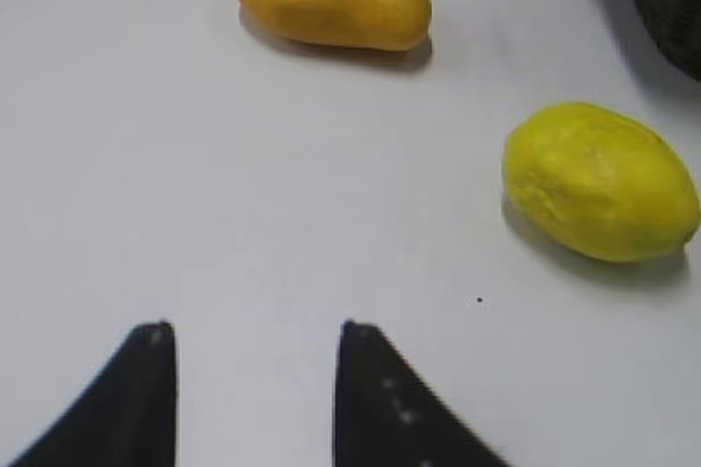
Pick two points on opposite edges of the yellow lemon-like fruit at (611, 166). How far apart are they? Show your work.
Physical size ≈ 5.9 cm
Edges: (570, 249), (634, 121)
Size in pixels = √((634 - 570)² + (249 - 121)²) = 143 px
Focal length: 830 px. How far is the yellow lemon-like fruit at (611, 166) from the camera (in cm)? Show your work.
Distance = focal length × physical size / size in pixels = 830 × 5.9 / 143 = 34.2 cm
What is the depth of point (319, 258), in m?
0.375
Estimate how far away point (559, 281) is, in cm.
35.9
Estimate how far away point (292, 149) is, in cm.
41.5
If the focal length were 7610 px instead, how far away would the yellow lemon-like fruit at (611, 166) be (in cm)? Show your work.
Distance = focal length × physical size / size in pixels = 7610 × 5.9 / 143 = 314.0 cm
